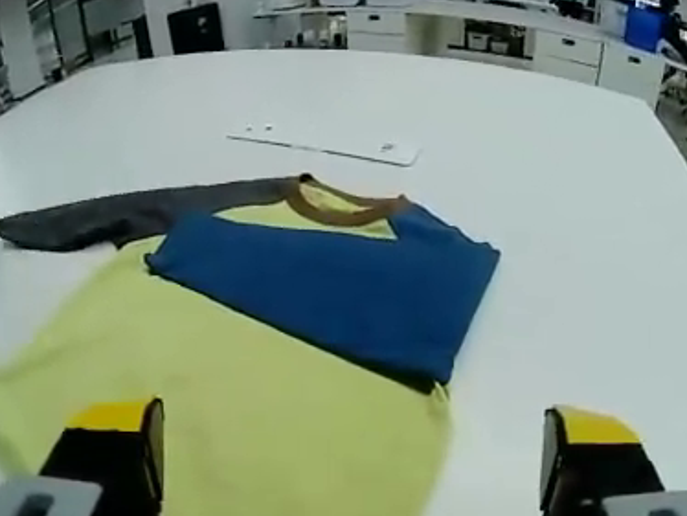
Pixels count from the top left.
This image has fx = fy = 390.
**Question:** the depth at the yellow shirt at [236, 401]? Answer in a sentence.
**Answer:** From where the picture was taken, the yellow shirt at [236, 401] is about 24.3 cm away.

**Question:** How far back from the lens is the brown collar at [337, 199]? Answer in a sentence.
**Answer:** As far as I can tell, the brown collar at [337, 199] is 41.1 cm from the camera.

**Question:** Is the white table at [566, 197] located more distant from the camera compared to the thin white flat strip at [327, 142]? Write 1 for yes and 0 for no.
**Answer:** 0

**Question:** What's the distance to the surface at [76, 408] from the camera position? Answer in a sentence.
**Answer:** As far as I can tell, the surface at [76, 408] is 23.0 cm from the camera.

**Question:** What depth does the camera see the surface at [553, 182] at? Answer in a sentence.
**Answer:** Measured from the camera, the surface at [553, 182] is 42.8 cm away.

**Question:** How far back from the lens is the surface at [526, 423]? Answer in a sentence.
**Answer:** The depth of the surface at [526, 423] is 21.8 cm.

